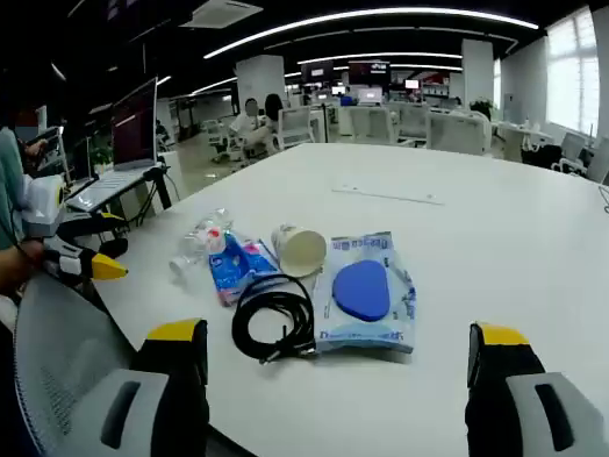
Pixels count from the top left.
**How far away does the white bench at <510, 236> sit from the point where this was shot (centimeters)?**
36

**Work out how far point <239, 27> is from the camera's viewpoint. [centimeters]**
334

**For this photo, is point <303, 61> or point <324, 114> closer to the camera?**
point <324, 114>

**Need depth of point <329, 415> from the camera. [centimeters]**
18

